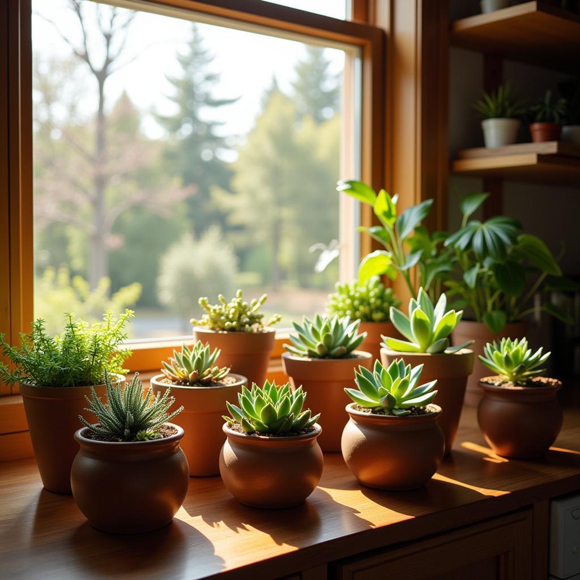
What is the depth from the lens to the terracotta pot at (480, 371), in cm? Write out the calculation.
Edge pixels: (524, 322), (468, 405)
Real size across the line of sight ≈ 26.3 cm
Size in the image = √((524 − 468)² + (405 − 322)²) = 100 px
Focal length ≈ 650 px
Depth = focal length × real size / size in the image = 650 × 26.3 / 100 = 170.9 cm
